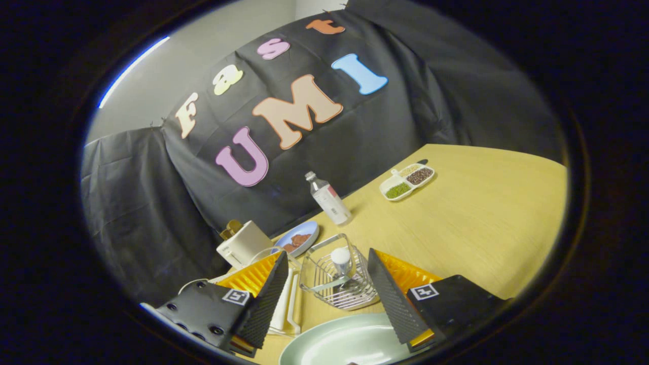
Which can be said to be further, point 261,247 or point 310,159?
point 310,159

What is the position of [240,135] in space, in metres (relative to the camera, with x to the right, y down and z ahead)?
(-0.506, -0.348, 0.800)

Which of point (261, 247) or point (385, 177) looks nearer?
point (261, 247)

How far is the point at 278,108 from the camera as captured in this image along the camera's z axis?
0.73 metres

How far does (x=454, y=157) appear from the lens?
0.40m

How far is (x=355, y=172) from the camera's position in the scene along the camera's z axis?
0.79m

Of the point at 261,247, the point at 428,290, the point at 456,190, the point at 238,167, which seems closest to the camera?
the point at 428,290

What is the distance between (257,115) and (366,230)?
828mm

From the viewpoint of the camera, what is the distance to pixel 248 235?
1.731 feet

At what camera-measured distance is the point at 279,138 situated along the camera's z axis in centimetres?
78.2

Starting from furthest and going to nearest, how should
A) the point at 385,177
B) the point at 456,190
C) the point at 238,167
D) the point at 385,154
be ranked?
the point at 238,167 → the point at 385,154 → the point at 385,177 → the point at 456,190

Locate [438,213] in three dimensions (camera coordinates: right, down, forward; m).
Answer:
(0.212, 0.054, 0.270)

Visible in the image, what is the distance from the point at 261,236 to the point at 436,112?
1.00 meters

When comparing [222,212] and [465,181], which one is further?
[222,212]

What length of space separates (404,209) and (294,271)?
0.32 meters

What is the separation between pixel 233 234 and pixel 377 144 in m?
0.74

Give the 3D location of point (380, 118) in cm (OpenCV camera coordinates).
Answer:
(23.1, -36.7, 66.5)

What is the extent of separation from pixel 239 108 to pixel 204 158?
17.79 inches

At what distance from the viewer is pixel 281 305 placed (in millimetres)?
237

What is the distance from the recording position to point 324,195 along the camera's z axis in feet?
1.47

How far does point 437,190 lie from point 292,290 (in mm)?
414

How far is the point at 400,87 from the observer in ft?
1.89

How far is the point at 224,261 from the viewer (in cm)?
78.6
